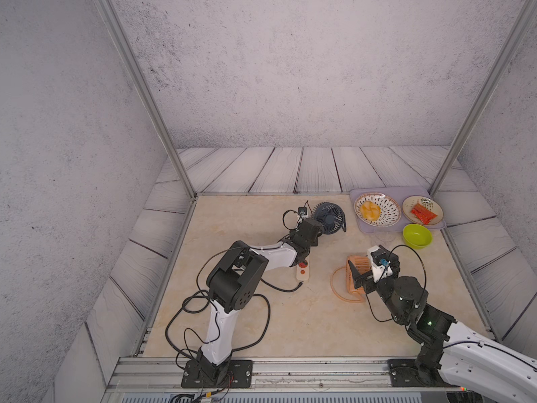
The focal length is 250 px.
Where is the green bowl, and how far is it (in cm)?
(415, 236), 104.0 cm
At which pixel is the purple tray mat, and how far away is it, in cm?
(402, 222), 108.7 cm
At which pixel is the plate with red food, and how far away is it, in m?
(419, 210), 1.131 m
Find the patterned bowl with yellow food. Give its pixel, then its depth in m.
(378, 209), 1.132 m
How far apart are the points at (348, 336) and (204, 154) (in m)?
0.915
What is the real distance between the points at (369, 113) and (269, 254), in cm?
68.2
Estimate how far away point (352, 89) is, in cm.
90.0
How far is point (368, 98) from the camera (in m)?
0.925
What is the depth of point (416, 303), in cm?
54.5
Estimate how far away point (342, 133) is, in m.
1.025
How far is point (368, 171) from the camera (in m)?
1.175
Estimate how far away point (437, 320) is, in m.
0.572
